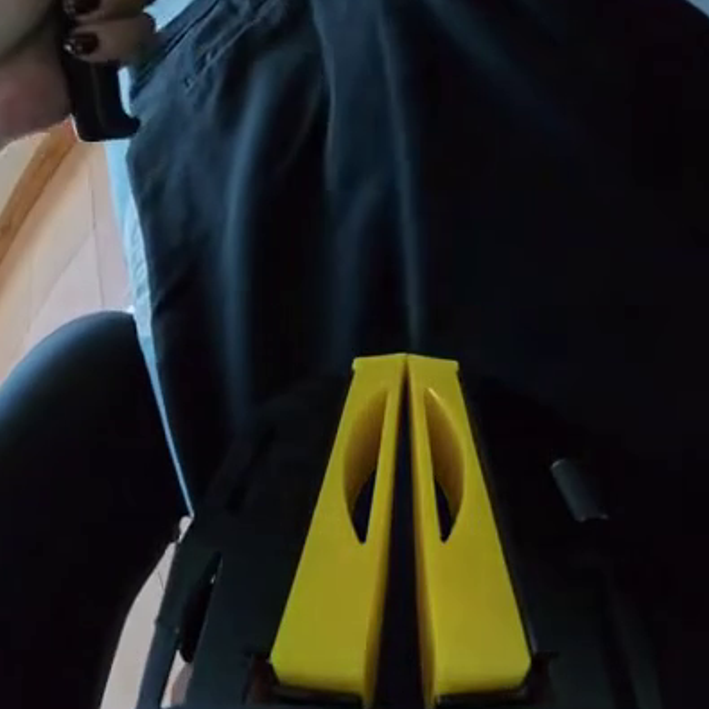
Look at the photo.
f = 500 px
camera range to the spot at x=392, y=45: 10 in
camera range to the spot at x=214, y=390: 11 in
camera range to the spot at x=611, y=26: 8 in
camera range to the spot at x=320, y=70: 12 in
